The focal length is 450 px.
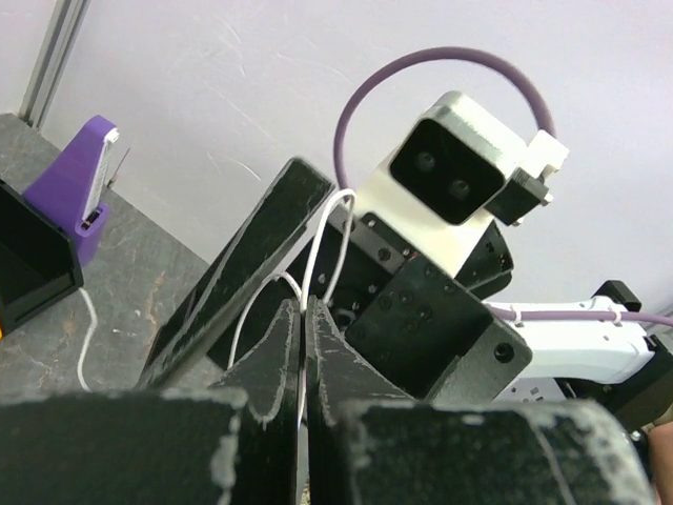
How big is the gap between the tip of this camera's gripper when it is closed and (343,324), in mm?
65

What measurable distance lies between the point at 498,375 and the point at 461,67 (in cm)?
55.9

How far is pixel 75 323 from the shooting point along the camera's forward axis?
1.788ft

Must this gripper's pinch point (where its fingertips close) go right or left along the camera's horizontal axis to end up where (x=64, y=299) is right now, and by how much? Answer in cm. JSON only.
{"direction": "left", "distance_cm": 33.8}

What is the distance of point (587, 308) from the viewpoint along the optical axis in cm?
40.0

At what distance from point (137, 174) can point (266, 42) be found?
1.080 ft

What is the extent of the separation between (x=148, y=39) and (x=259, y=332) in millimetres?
651

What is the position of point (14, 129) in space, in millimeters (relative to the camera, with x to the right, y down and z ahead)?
(-521, -198, 694)

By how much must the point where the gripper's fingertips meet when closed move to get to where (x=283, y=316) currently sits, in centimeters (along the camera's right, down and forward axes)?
(-0.4, -0.2, -2.1)

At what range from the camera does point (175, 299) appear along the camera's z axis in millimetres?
680

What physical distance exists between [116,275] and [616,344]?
1.988 ft

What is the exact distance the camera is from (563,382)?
450mm

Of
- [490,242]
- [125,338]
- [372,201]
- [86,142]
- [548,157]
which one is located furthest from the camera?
[125,338]

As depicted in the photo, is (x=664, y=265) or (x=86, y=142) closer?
(x=86, y=142)

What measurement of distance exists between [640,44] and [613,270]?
0.33 m

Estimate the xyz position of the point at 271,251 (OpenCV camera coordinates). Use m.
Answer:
(-0.025, 0.000, 0.173)

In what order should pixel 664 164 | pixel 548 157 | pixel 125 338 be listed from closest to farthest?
pixel 548 157
pixel 125 338
pixel 664 164

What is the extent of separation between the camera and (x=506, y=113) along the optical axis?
0.66 m

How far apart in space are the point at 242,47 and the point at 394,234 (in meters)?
0.57

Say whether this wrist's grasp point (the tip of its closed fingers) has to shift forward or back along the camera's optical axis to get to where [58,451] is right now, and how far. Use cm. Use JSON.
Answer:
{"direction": "back", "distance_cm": 11.9}

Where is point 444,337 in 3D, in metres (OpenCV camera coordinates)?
(0.045, 0.036, 0.196)

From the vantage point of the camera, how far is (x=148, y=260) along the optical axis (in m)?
0.70

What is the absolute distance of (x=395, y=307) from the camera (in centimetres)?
19.7

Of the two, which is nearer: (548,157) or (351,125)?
(548,157)

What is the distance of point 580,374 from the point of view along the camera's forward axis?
39.9cm

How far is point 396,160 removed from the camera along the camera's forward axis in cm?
20.4

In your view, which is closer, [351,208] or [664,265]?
[351,208]
